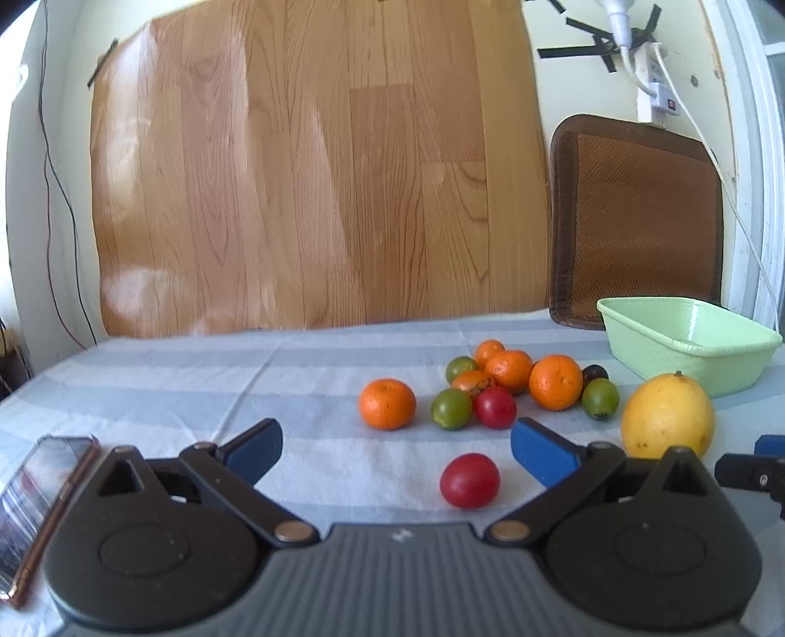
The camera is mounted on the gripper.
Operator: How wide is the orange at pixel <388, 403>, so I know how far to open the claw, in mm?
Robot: Roughly 39 millimetres.
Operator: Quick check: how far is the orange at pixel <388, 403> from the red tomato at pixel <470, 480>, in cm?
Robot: Roughly 8.7 centimetres.
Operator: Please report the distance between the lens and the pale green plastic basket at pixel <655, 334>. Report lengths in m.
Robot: Roughly 0.238 metres.
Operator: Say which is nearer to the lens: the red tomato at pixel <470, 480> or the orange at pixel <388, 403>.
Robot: The red tomato.
